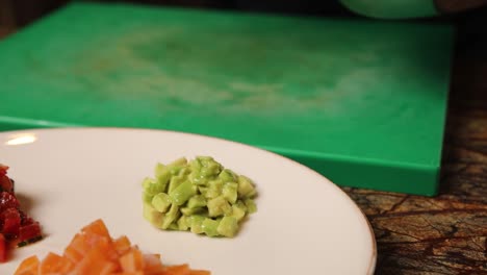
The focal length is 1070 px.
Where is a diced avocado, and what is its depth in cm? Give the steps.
Pixel: (198, 197)
Endpoints: (143, 193), (254, 202)
Apparent span = √((254 − 143)² + (202 − 193)²) = 111 px
Actual span ≈ 7.3 cm
Distance from the camera = focal length × actual span ÷ apparent span = 1070 × 7.3 ÷ 111 = 70.4 cm
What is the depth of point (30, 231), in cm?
69.2
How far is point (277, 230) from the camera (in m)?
0.68
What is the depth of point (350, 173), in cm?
82.6
